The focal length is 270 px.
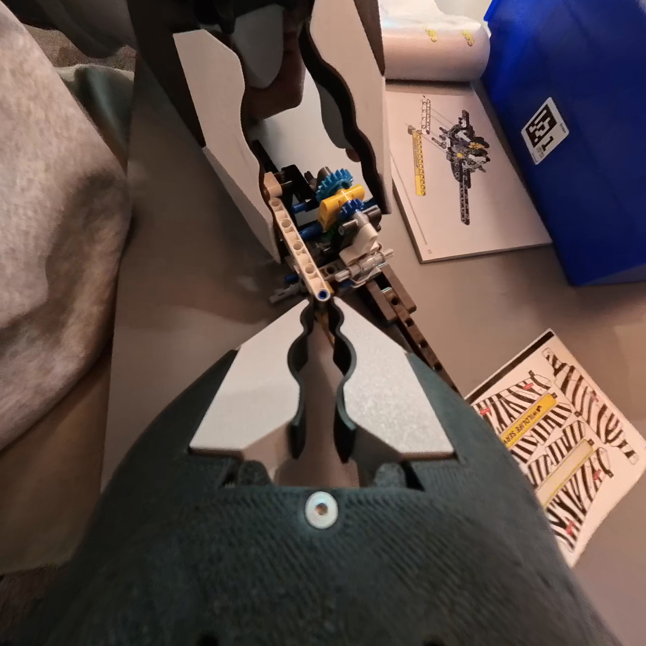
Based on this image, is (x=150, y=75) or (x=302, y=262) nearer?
(x=302, y=262)

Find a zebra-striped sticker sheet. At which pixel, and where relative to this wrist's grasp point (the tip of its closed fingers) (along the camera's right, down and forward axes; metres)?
(559, 437), offset (0.157, 0.090, 0.028)

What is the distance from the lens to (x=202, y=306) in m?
0.167

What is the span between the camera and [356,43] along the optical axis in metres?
0.127

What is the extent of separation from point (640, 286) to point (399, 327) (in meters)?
0.238

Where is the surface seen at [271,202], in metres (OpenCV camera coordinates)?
(-0.029, -0.068, 0.153)

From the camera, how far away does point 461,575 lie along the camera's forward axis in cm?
4.2

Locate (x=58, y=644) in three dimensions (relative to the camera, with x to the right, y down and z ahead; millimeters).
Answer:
(-36, 44, 37)

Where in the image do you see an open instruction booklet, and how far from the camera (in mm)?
[465, 175], 238 mm

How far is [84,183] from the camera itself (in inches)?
5.61

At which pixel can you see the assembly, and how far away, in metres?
(339, 206), 0.140 metres

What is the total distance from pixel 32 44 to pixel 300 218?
0.158 metres

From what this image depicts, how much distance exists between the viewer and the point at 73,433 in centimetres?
15.5

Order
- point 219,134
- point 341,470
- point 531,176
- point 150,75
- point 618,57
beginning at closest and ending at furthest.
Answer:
point 219,134
point 341,470
point 618,57
point 150,75
point 531,176

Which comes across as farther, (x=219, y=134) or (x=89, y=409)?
(x=89, y=409)

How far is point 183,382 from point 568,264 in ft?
0.980

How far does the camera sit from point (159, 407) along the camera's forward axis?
0.146 metres

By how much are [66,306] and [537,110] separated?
0.378 metres

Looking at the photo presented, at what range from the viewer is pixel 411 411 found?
2.87 inches

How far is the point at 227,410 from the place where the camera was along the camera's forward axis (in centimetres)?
7.3
